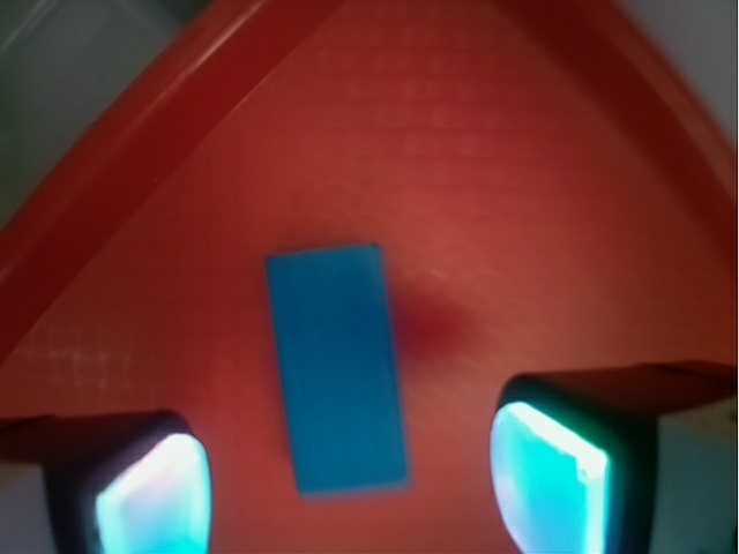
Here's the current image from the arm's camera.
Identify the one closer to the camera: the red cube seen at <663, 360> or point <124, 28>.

I can't find the red cube in this picture.

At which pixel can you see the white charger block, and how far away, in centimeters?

I don't see a white charger block.

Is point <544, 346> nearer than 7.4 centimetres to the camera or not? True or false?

false

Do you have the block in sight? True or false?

true

